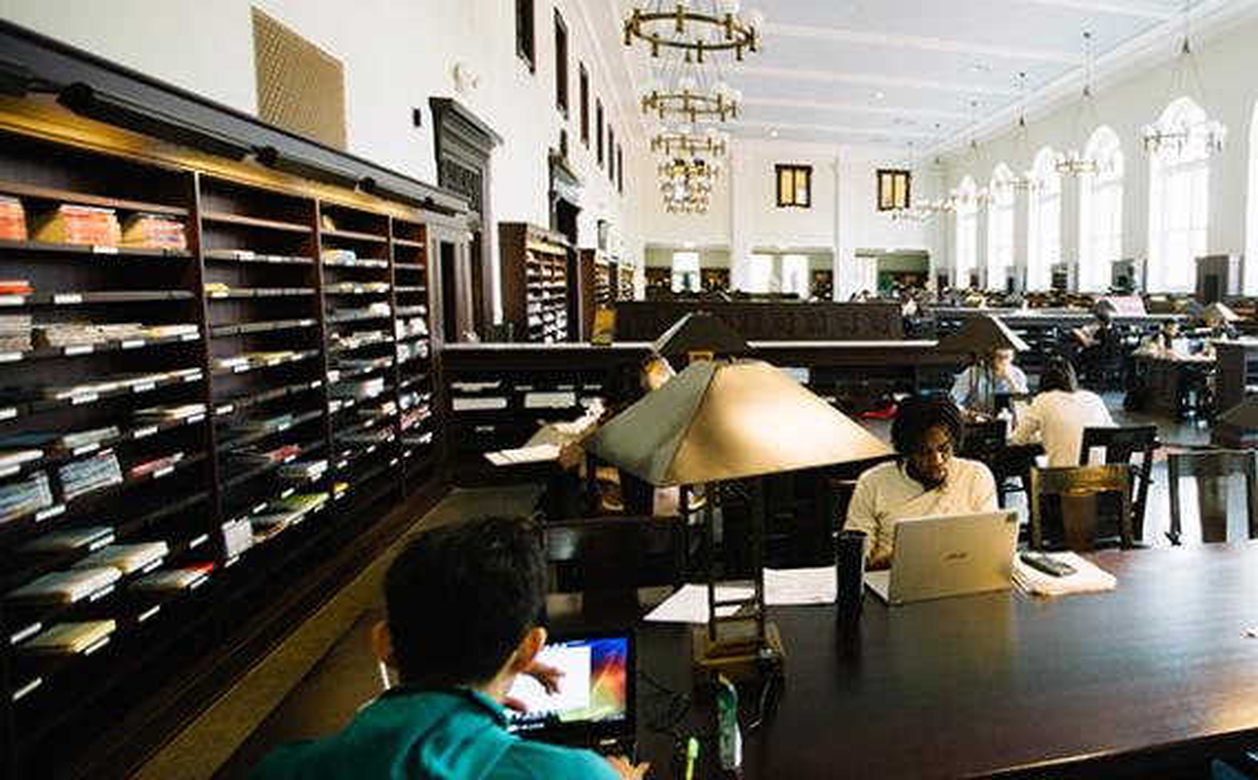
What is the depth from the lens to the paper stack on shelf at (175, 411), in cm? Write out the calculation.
Opposite edges: (134, 416), (207, 411)
Actual size across the view ≈ 28.1 cm
Size in pixels = sqrt((207 - 134)^2 + (416 - 411)^2) = 73 px
Focal length ≈ 810 px
Distance = focal length * actual size / size in pixels = 810 * 28.1 / 73 = 311.8 cm
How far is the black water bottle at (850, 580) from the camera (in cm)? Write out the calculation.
Opposite edges: (852, 530), (848, 618)
Actual size across the view ≈ 23.0 cm
Size in pixels = sqrt((852 - 848)^2 + (618 - 530)^2) = 88 px
Distance = focal length * actual size / size in pixels = 810 * 23.0 / 88 = 211.7 cm
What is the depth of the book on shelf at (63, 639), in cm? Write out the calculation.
Opposite edges: (23, 644), (110, 637)
Actual size across the view ≈ 27.4 cm
Size in pixels = sqrt((110 - 23)^2 + (644 - 637)^2) = 87 px
Distance = focal length * actual size / size in pixels = 810 * 27.4 / 87 = 255.1 cm
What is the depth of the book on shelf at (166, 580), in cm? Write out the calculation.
Opposite edges: (129, 587), (211, 573)
Actual size across the view ≈ 31.1 cm
Size in pixels = sqrt((211 - 129)^2 + (587 - 573)^2) = 83 px
Distance = focal length * actual size / size in pixels = 810 * 31.1 / 83 = 303.5 cm
